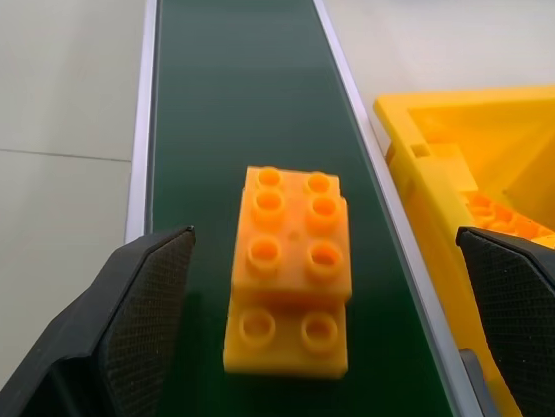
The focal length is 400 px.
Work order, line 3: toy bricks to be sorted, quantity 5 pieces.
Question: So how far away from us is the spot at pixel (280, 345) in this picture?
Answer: 9.5 cm.

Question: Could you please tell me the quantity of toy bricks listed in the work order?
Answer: 5 pieces

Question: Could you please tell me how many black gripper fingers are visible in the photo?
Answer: There are two black gripper fingers visible.

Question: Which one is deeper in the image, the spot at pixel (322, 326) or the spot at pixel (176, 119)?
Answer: The spot at pixel (176, 119).

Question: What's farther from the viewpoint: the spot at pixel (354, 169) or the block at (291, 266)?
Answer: The spot at pixel (354, 169).

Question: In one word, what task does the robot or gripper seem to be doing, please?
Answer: Picking

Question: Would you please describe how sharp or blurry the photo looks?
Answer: The photo looks slightly soft and blurry overall.

